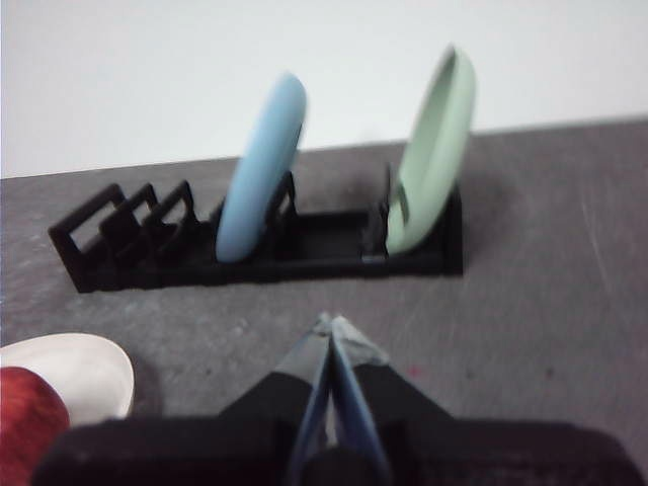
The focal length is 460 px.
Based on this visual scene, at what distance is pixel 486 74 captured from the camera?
699mm

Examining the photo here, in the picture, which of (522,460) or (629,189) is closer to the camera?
(522,460)

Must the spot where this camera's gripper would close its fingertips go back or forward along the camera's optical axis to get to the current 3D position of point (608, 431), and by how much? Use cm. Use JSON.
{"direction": "forward", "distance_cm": 13.3}

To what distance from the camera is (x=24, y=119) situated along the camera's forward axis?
0.834 metres

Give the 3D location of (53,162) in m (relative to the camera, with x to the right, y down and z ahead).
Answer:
(-0.530, -0.150, 0.871)

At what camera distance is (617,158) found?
58.3cm

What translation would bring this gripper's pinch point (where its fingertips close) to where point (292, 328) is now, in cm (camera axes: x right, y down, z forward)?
(-3.4, 4.9, 25.6)

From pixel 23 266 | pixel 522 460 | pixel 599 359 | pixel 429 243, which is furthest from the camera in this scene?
pixel 23 266

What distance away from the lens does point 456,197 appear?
396 mm

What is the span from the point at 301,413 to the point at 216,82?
75.9cm

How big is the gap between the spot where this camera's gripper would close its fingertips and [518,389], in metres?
0.221

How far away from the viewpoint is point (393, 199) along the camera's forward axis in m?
0.518

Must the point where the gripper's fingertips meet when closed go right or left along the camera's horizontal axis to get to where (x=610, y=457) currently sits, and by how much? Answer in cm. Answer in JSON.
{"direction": "right", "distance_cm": 3.3}

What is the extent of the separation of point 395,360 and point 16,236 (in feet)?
1.936

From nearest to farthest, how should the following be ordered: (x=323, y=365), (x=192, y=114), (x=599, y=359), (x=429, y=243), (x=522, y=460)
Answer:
1. (x=522, y=460)
2. (x=323, y=365)
3. (x=599, y=359)
4. (x=429, y=243)
5. (x=192, y=114)

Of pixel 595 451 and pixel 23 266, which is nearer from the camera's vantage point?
pixel 595 451

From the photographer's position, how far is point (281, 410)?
3.19 inches

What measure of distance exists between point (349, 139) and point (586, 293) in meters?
0.490

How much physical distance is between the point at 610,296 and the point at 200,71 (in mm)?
665

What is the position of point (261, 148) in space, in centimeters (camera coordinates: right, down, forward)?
(-5.7, -7.5, 36.8)

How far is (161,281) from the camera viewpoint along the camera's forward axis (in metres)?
0.473

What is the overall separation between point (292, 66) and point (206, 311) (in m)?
0.461

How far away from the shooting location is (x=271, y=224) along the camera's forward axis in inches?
17.06

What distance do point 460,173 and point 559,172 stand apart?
0.389 feet

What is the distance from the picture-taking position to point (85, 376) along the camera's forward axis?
1.198 ft

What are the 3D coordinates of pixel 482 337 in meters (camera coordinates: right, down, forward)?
(0.114, 0.073, 0.348)

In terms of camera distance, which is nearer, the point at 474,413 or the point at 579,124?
the point at 474,413
